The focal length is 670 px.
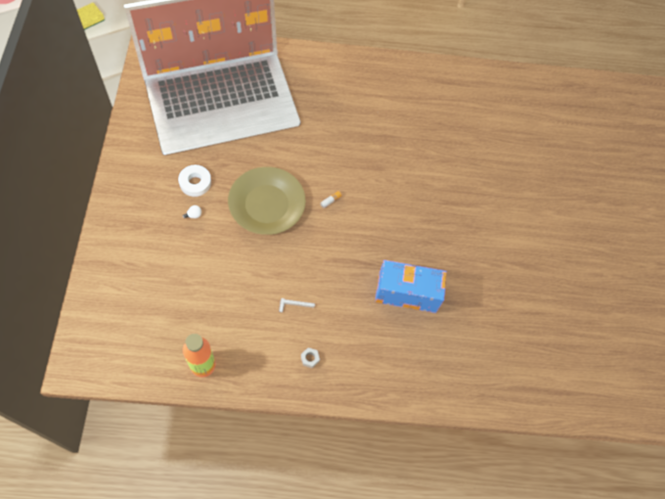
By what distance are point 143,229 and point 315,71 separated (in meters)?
0.568

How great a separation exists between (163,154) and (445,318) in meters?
0.711

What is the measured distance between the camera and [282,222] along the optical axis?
4.718 feet

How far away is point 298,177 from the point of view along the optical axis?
1499 mm

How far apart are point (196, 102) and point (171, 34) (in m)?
0.156

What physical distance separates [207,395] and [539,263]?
29.48 inches

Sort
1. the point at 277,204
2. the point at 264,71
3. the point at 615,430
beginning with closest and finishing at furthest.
the point at 615,430
the point at 277,204
the point at 264,71

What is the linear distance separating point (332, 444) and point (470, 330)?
0.835 meters

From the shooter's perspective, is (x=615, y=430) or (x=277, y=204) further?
(x=277, y=204)

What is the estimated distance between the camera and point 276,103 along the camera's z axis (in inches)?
61.58

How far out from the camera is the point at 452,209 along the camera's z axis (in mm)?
1493

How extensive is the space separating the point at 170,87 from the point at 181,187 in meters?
0.269

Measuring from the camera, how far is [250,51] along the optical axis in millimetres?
1594

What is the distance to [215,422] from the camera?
6.693 ft

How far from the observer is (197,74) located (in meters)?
1.582

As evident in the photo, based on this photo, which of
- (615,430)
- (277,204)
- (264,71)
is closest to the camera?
(615,430)

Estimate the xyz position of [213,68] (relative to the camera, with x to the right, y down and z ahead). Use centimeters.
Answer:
(-28.3, -43.0, 159.2)

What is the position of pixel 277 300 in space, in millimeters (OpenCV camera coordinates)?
(-113, 105, 1374)

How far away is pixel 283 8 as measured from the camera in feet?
9.015

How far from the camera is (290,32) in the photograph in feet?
8.847

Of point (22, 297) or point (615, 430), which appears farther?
point (22, 297)

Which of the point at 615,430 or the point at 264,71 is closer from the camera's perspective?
the point at 615,430

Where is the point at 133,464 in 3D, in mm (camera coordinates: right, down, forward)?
(-583, 629, 1973)
